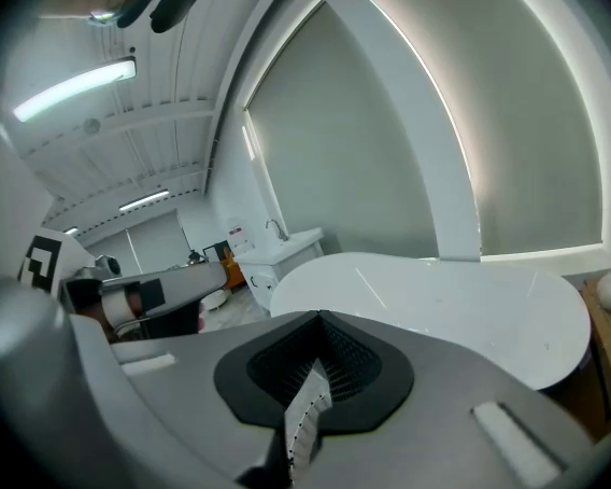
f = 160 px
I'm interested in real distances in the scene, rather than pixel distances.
Quick check: how far is point 195,124 from point 203,157?
About 102 cm, straight-line.
Which sits in front relative to the camera, point 317,197 or point 303,229?
Point 317,197 is closest.
Find the depth of point 222,217.
373 cm.
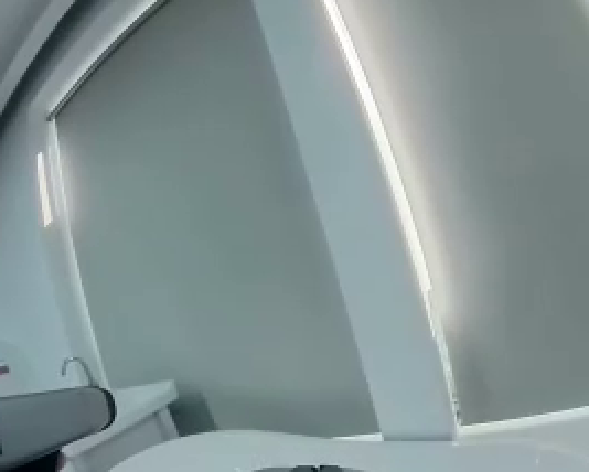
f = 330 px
Quick check: how far is point 93,252 from point 420,279?
About 160 cm, straight-line.
Which sits in front relative to the camera, point 93,252 or point 268,393?
Point 268,393 is closest.
Find the depth of point 424,318.
79 cm.
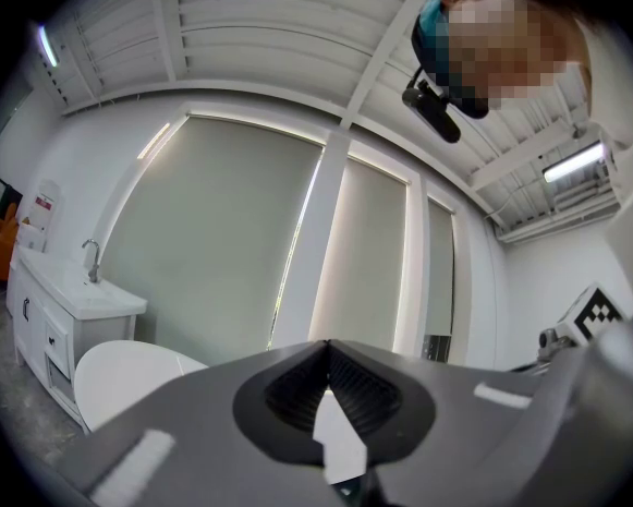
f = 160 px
Quick check: how far is point 482,315 from point 245,123?
About 322 cm, straight-line.
Which sits in front relative to the camera, point 316,156 or point 182,312?
Point 182,312 is closest.
Find the depth of point 482,315.
126 cm.
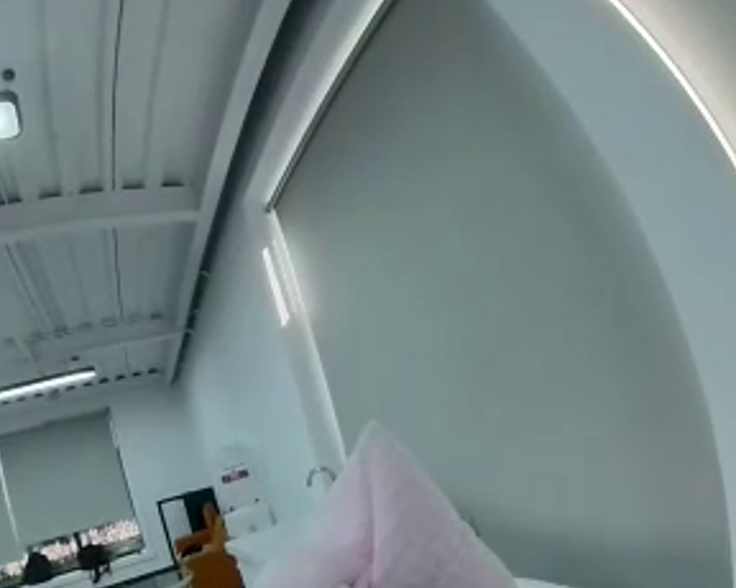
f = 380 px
Quick check: how far is point 6,167 from point 606,134?
About 235 cm, straight-line.
Which sits in front relative to the camera, point 70,351 or point 6,167?
Point 6,167 is closest.
Find the depth of point 238,282.
236 cm.
